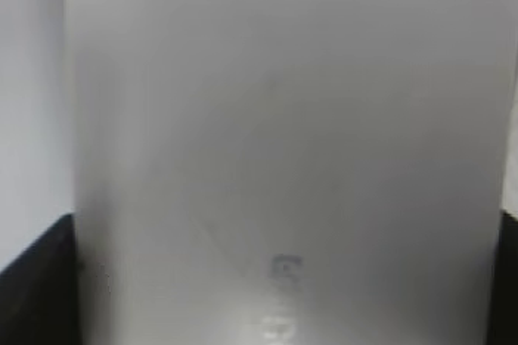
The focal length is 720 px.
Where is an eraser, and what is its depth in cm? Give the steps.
Pixel: (285, 75)
Edges: (77, 165), (502, 165)
Span in pixels = 502 - 77 = 425 px
Real span ≈ 5.9 cm
Distance = focal length × real span / span in pixels = 720 × 5.9 / 425 = 10.0 cm
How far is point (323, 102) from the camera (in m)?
0.098
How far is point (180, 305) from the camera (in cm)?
10.4
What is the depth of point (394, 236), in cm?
10.2
